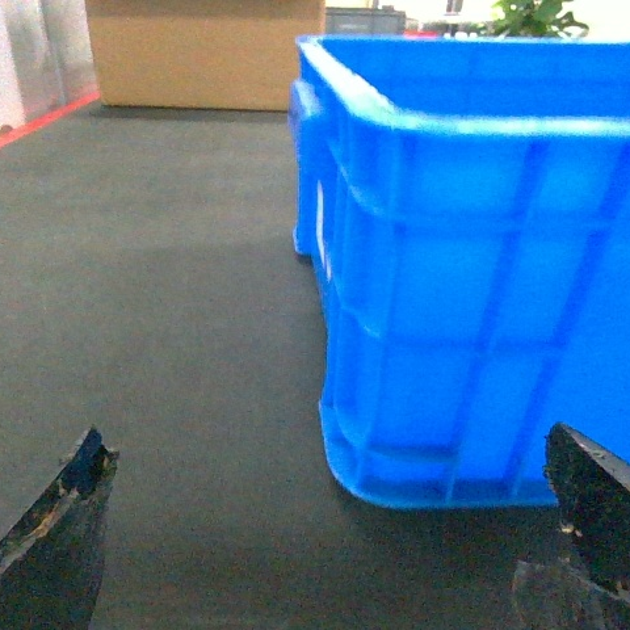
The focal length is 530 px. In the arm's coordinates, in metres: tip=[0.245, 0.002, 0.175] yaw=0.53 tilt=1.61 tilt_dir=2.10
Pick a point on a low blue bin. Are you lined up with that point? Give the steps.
Low blue bin: at (492, 229)
Spot straight below the gripper: below the picture
Gap right in the picture ≈ 0.058 m
Gap up in the picture ≈ 0.084 m
Picture right, in the arm's axes = (cos(yaw), sin(yaw)) = (cos(0.53), sin(0.53)) = (0.863, 0.506)
Picture up, in the arm's axes = (-sin(yaw), cos(yaw)) = (-0.506, 0.863)
Move = gap right × picture right + gap up × picture up = 0.058 × (0.863, 0.506) + 0.084 × (-0.506, 0.863) = (0.008, 0.102) m
Goal = tip + move = (0.245, 0.002) + (0.008, 0.102) = (0.253, 0.104) m
Length of the move = √(0.008² + 0.102²) = 0.102 m
Lined up (within 0.02 m)? 0.102 ≥ 0.02, so no
